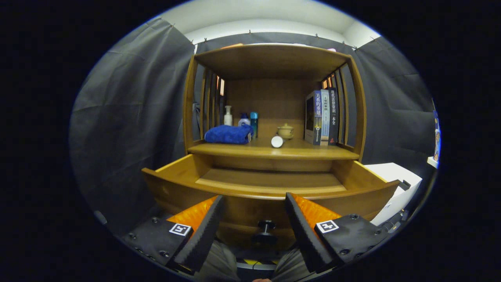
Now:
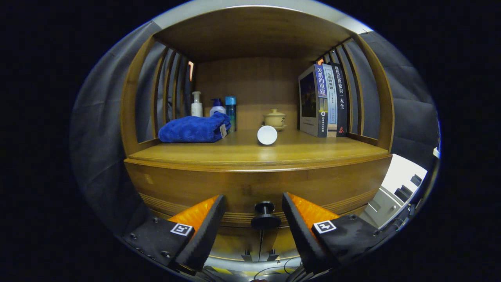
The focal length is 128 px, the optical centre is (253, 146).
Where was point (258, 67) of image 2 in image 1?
[275, 87]
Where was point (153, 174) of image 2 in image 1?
[208, 160]
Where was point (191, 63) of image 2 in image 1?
[222, 81]
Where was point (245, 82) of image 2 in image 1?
[265, 100]
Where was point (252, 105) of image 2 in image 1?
[269, 119]
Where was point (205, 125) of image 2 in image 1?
[239, 133]
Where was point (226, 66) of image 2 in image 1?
[249, 85]
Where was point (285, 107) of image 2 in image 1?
[294, 122]
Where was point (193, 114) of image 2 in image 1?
[225, 123]
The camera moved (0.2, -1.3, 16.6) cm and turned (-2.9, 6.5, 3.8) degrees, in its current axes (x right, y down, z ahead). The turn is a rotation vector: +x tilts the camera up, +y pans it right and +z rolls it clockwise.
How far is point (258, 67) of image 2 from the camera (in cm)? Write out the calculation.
Match in image 1: (275, 87)
Lens distortion: too large to triangulate
Estimated depth ≈ 46.9 cm
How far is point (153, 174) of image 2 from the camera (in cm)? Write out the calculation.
Match in image 1: (208, 160)
Lens distortion: too large to triangulate
Estimated depth ≈ 15.6 cm
